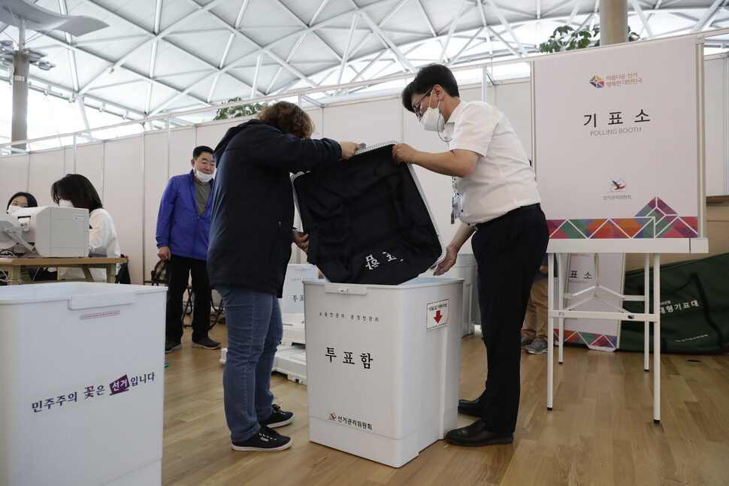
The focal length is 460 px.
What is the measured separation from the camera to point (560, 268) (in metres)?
2.25

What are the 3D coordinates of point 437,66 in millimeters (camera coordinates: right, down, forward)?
(292, -710, 1852)

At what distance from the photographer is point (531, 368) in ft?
9.91

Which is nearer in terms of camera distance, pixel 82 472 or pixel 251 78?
pixel 82 472

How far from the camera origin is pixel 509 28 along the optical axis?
10602 millimetres

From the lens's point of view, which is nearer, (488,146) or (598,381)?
(488,146)

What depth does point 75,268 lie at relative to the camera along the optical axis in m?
3.09

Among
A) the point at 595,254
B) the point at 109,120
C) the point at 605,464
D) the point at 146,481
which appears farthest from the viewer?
the point at 109,120

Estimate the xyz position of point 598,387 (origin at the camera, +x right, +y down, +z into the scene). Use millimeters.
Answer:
(1297, 804, 2551)

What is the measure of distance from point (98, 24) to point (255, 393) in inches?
306

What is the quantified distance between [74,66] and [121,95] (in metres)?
1.60

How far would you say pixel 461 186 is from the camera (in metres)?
1.89

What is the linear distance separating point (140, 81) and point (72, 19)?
4501mm

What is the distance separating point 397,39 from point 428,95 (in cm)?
1141

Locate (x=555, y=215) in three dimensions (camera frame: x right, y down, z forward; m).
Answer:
(0.93, -0.14, 2.24)

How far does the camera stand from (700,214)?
200 cm

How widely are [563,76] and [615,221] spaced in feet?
2.44

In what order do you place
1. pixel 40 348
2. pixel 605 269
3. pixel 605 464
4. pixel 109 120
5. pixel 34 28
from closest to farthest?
pixel 40 348, pixel 605 464, pixel 605 269, pixel 34 28, pixel 109 120

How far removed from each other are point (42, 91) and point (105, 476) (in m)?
12.0

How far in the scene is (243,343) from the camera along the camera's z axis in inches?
66.2

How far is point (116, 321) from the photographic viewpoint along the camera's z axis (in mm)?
1190

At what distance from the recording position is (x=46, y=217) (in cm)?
261
